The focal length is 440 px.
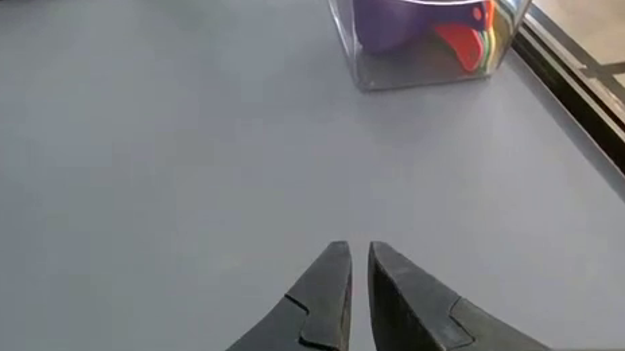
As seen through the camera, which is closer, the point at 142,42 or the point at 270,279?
the point at 270,279

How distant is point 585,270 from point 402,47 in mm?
235

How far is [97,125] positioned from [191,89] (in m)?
0.093

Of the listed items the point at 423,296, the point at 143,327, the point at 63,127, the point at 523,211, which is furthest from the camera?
the point at 63,127

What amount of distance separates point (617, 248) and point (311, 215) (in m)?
0.223

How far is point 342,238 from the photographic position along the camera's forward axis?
0.318 metres

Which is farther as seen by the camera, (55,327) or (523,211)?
(523,211)

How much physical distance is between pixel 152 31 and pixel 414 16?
0.314 metres

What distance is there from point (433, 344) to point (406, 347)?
0.046ft

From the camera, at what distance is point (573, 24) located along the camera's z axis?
2.133 meters

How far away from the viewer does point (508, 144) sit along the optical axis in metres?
0.380

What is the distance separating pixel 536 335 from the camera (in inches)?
10.37

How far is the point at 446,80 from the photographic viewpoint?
43.0 centimetres

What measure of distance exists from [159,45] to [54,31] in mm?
136

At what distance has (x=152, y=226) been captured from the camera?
0.328 meters

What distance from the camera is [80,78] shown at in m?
0.461

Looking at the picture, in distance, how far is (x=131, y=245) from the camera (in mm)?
317

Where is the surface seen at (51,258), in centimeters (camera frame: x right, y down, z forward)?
(-18.3, 5.9, 31.1)

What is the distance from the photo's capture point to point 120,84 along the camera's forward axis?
454 mm

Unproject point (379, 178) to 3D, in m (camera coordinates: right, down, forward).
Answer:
(0.055, 0.002, 0.357)

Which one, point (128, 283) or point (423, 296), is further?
point (128, 283)

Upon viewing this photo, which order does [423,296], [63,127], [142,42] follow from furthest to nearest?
[142,42] → [63,127] → [423,296]

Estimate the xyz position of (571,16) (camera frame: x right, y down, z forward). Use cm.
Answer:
(130.5, -79.9, 218.4)
